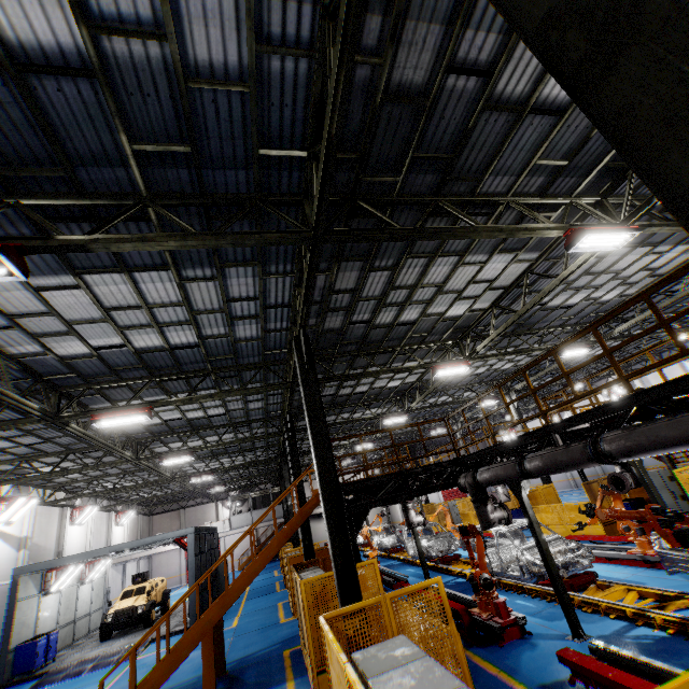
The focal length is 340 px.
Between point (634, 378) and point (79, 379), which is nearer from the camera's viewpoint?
point (634, 378)

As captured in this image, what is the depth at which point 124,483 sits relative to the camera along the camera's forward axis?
27.4 meters

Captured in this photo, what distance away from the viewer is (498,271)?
11.1m

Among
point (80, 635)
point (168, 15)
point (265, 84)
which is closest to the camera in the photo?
point (168, 15)

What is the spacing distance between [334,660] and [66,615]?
81.9ft

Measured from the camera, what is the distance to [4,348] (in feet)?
29.5

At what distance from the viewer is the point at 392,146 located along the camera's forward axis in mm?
6297

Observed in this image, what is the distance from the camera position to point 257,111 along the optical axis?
526cm

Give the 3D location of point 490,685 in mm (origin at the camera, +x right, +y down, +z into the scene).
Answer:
(2771, 6471, 6543)

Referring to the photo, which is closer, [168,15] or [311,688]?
[168,15]

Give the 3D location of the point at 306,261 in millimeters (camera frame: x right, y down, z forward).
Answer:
(-782, -1708, 7051)

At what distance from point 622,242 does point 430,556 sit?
1587 centimetres

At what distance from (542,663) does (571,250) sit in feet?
28.4

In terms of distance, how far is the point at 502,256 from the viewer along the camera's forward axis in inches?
407

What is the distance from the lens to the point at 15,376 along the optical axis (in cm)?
1025

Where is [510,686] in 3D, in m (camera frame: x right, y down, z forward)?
(3.07, 6.31, 6.36)

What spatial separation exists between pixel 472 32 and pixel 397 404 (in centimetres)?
1988

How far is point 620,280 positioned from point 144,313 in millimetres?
17041

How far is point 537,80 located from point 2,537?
95.3 ft

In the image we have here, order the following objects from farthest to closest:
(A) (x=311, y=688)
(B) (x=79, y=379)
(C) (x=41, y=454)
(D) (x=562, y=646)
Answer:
(C) (x=41, y=454) → (B) (x=79, y=379) → (A) (x=311, y=688) → (D) (x=562, y=646)

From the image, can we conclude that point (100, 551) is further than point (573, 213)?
Yes

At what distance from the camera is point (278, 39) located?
4.54 m

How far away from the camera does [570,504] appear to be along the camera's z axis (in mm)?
16094
